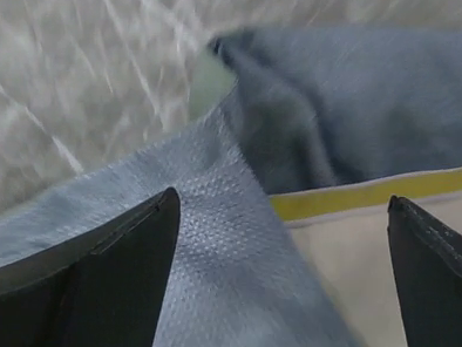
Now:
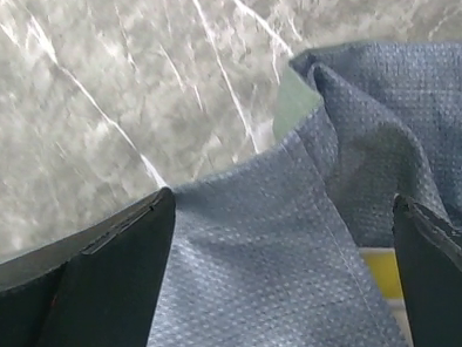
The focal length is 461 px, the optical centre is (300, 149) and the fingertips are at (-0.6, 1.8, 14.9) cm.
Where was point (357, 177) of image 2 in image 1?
[255, 138]
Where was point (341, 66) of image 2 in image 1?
[242, 47]
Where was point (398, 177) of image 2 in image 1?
[289, 136]
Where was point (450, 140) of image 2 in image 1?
[326, 102]
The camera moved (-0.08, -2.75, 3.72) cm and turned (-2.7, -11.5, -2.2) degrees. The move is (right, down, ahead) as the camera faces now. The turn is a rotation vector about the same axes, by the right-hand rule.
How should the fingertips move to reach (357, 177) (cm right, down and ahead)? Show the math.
Same point in image 1: (255, 138)
Lens distortion: small
Corrected for the turn = (255, 138) rotated by (2.7, 11.5, 2.2) degrees = (349, 116)
Parallax in y = 116 − 177 = -61 px
Pixels from centre = 116 − 149 = -33 px
Depth = (focal length × move down − pixels from centre × move ahead) ÷ parallax = (461 × (-2.75) − (-33) × 3.72) ÷ (-61) = (-1267.75 − (-122.76)) ÷ (-61) = -1144.99 ÷ (-61) = 18.8 cm
Right of the camera = (x − centre x) × depth ÷ focal length = (357 − 300) × 18.8 ÷ 461 = 2.3 cm
Down from the camera = (y − centre y) × depth ÷ focal length = (177 − 149) × 18.8 ÷ 461 = 1.1 cm
Offset = (right, down, depth) − fingertips = (2.3, 1.1, 18.8) − (-0.6, 1.8, 14.9) = (2.9, -0.7, 3.9) cm
Between the fingers? no
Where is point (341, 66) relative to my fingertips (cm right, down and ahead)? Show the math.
Same point in image 1: (242, 47)
Lens distortion: small
Corrected for the turn = (242, 47) rotated by (2.7, 11.5, 2.2) degrees = (339, 24)
Parallax in y = 24 − 66 = -42 px
Pixels from centre = 24 − 149 = -125 px
Depth = (focal length × move down − pixels from centre × move ahead) ÷ parallax = (461 × (-2.75) − (-125) × 3.72) ÷ (-42) = (-1267.75 − (-465)) ÷ (-42) = -802.75 ÷ (-42) = 19.1 cm
Right of the camera = (x − centre x) × depth ÷ focal length = (341 − 300) × 19.1 ÷ 461 = 1.7 cm
Down from the camera = (y − centre y) × depth ÷ focal length = (66 − 149) × 19.1 ÷ 461 = -3.4 cm
Offset = (right, down, depth) − fingertips = (1.7, -3.4, 19.1) − (-0.6, 1.8, 14.9) = (2.3, -5.2, 4.2) cm
Between the fingers? no
